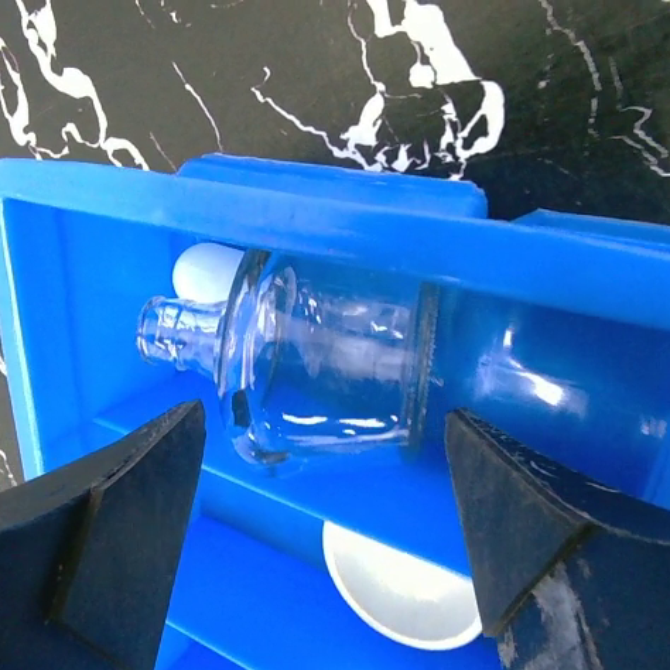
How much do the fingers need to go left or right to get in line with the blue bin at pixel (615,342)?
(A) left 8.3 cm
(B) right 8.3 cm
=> (B) right 8.3 cm
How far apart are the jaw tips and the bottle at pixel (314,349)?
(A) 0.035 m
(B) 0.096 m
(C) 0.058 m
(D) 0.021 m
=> (D) 0.021 m
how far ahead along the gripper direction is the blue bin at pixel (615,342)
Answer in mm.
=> 20 mm
